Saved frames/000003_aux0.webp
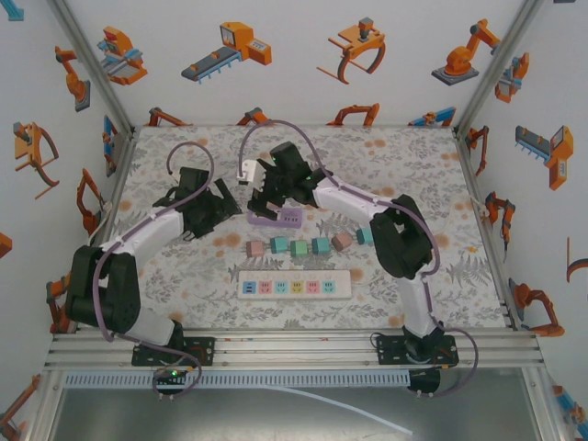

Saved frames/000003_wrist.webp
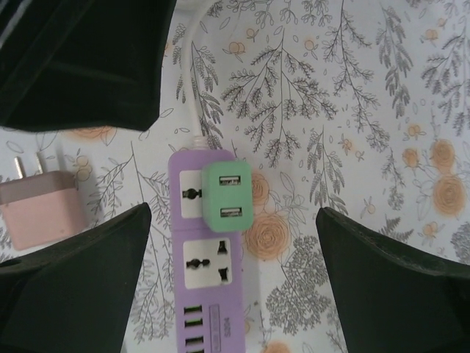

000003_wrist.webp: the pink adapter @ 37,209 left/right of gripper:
left
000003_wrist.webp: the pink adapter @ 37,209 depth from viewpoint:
0.19 metres
